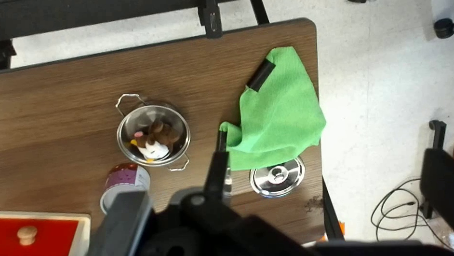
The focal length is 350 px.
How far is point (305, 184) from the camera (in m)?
0.64
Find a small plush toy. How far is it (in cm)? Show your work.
Position in the image: (155, 144)
Edge pixels: (142, 153), (170, 125)
Apparent span = sqrt((170 - 142)^2 + (153 - 125)^2) = 40 px
True span ≈ 5.4 cm
Distance from the camera = focal length * true span / apparent span = 350 * 5.4 / 40 = 47.3 cm
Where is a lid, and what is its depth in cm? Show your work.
Position in the image: (275, 180)
Edge pixels: (252, 187), (304, 172)
Apparent span = sqrt((304 - 252)^2 + (187 - 172)^2) = 54 px
True span ≈ 9.2 cm
Distance from the camera = focal length * true span / apparent span = 350 * 9.2 / 54 = 59.6 cm
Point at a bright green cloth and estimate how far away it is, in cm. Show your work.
Position in the image: (281, 116)
Edge pixels: (220, 125), (315, 92)
Apparent span = sqrt((315 - 220)^2 + (125 - 92)^2) = 101 px
True span ≈ 15.0 cm
Distance from the camera = focal length * true span / apparent span = 350 * 15.0 / 101 = 52.0 cm
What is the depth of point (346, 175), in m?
1.64
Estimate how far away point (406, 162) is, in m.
1.69
